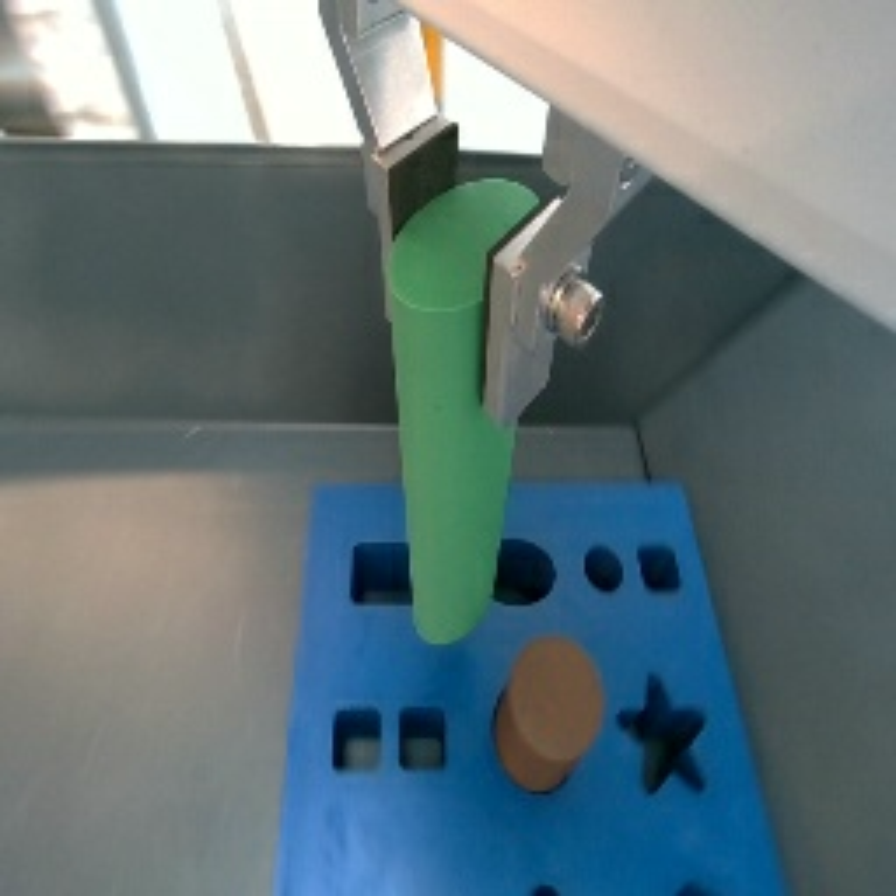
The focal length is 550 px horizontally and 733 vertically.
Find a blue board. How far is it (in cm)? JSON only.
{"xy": [397, 785], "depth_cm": 25.9}
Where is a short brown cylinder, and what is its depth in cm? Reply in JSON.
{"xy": [547, 715], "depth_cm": 22.7}
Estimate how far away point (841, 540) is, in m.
0.294
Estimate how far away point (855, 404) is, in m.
0.305
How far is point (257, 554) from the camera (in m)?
0.362
